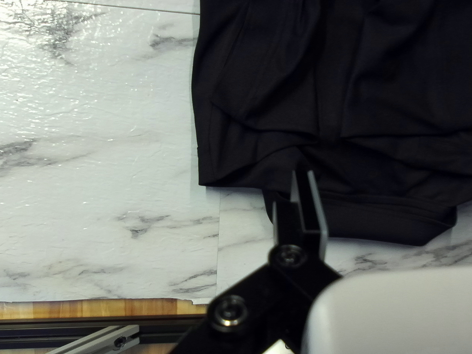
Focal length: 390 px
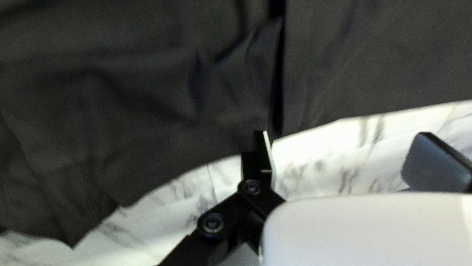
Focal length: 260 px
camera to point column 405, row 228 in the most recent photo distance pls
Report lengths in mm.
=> 68 mm.
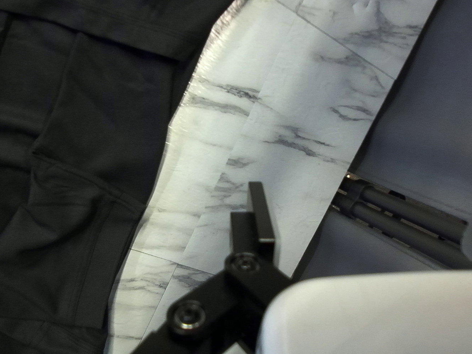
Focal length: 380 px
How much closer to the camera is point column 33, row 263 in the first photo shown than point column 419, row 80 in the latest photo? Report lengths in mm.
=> 94 mm.
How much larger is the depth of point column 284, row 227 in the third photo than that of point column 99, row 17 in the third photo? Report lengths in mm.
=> 151 mm.
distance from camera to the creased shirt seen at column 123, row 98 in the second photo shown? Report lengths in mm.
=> 177 mm.
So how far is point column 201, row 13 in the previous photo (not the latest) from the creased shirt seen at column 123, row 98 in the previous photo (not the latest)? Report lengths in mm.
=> 77 mm.
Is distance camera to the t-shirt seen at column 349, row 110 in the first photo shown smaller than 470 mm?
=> Yes.
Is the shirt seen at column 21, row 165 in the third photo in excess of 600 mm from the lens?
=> No.
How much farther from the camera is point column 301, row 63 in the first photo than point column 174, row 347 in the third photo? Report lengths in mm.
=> 267 mm.
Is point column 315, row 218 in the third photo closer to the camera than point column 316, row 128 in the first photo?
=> No.
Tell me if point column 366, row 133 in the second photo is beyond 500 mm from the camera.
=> No.
